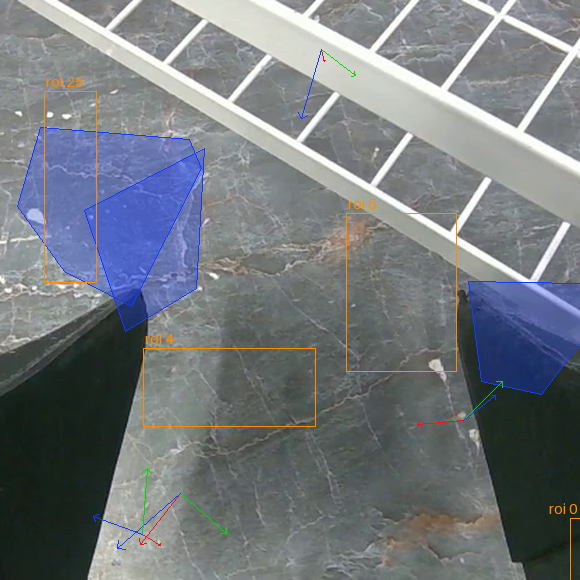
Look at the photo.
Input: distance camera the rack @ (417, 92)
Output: It's 9.5 centimeters away.
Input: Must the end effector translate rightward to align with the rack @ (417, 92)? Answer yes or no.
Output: Yes
